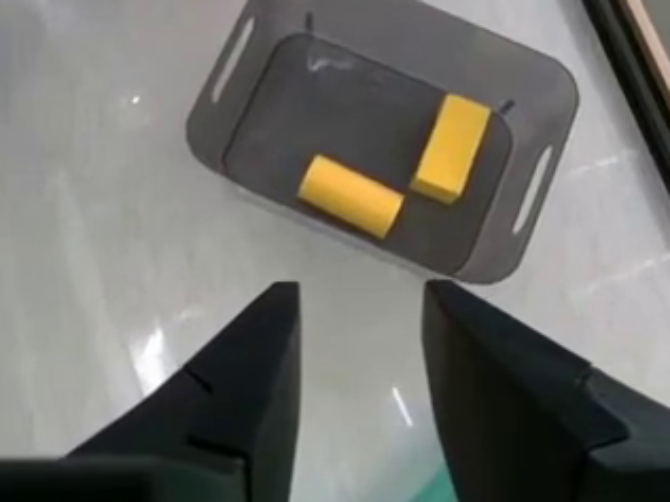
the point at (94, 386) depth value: 42.7 centimeters
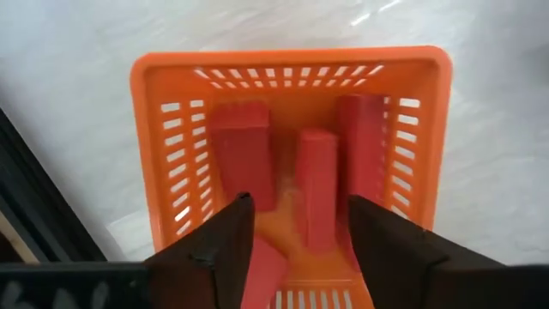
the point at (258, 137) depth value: 14.2 centimeters
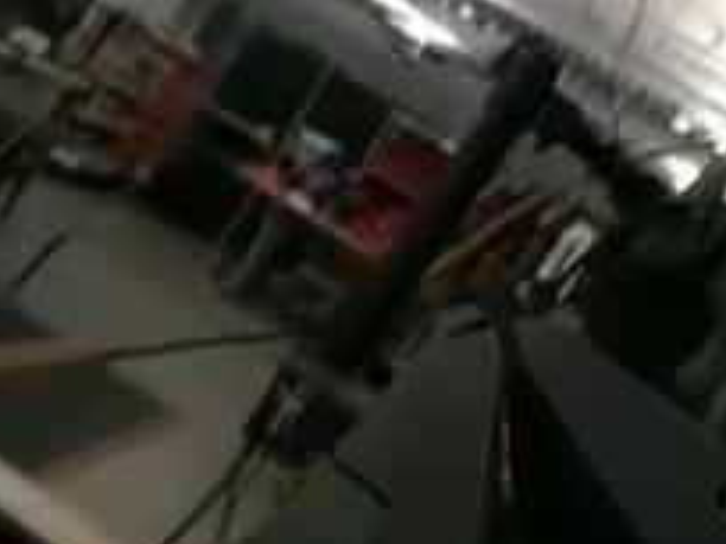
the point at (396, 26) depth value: 535.5 centimeters
